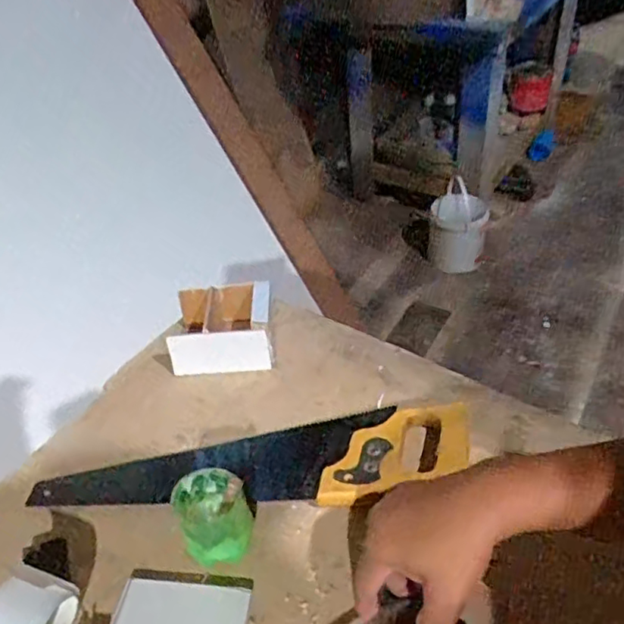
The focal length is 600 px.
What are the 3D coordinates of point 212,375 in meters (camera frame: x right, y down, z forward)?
(-0.112, 0.071, 0.672)

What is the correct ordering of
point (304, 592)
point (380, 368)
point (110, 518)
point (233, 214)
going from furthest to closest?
1. point (233, 214)
2. point (380, 368)
3. point (110, 518)
4. point (304, 592)

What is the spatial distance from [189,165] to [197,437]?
82.2cm

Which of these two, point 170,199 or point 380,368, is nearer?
point 380,368

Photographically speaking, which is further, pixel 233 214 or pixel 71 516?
pixel 233 214

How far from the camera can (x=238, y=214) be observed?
135.0cm

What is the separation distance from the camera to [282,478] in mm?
552

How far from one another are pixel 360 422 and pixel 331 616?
0.184 metres

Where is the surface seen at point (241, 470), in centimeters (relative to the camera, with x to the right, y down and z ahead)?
(-6.6, 14.7, 55.3)

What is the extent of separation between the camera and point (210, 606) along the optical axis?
1.552 ft

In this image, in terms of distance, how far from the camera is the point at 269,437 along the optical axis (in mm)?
589

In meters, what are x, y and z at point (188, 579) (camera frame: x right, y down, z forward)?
(-0.102, 0.221, 0.491)

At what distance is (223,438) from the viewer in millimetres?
609

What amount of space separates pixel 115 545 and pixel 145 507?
0.039 metres

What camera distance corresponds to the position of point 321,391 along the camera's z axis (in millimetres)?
646

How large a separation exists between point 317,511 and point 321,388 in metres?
0.151

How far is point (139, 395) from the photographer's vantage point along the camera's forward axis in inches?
25.21

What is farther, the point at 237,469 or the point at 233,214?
the point at 233,214

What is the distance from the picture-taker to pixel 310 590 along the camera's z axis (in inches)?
19.00

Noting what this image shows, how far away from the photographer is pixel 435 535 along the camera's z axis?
0.391 metres

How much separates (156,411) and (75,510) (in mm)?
125

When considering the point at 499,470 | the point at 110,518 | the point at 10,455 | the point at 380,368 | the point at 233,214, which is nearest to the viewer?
the point at 499,470

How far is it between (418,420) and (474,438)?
55 millimetres
